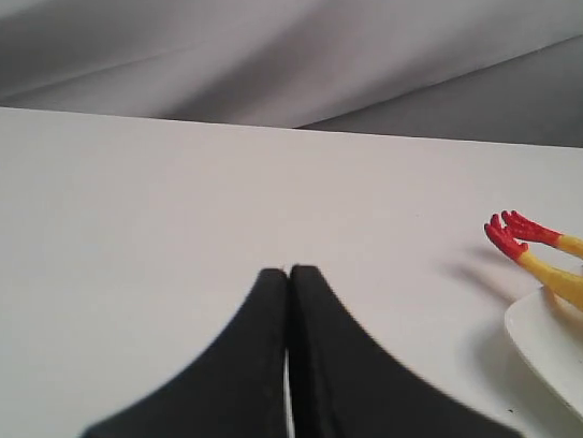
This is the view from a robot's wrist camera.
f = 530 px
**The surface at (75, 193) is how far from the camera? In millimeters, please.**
360 millimeters

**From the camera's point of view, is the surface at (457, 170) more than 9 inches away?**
yes

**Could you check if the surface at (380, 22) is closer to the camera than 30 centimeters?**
no

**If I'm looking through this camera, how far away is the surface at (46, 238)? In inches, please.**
12.4 inches

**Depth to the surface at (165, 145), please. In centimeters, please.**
43.2 centimeters

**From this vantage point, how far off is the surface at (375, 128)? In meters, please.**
0.554 meters

